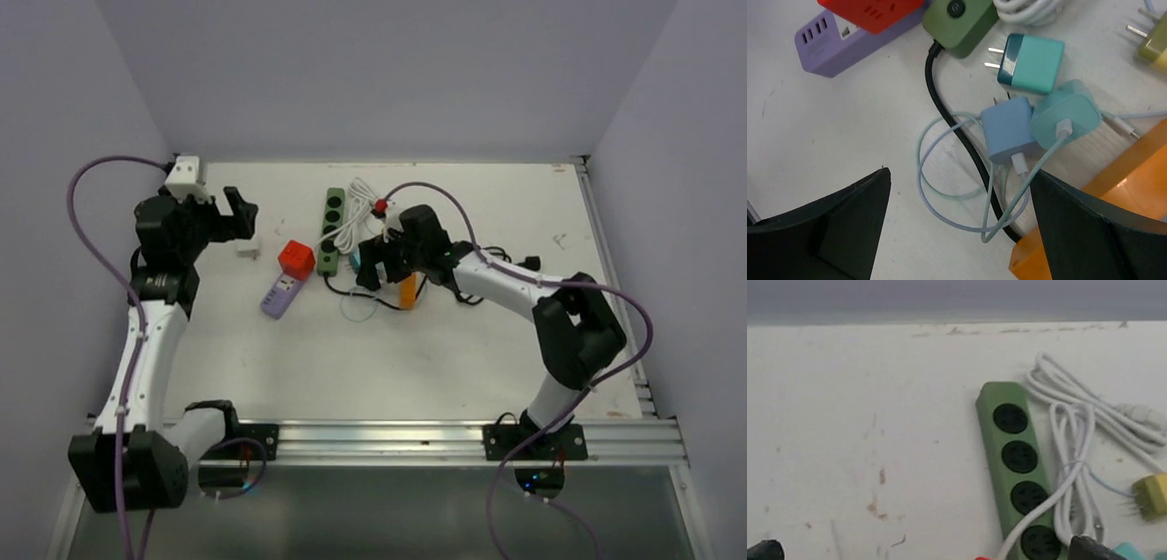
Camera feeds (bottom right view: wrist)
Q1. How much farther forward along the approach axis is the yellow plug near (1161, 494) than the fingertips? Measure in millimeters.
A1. about 216 millimeters

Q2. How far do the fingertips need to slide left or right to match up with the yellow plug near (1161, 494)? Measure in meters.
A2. 0.214 meters right

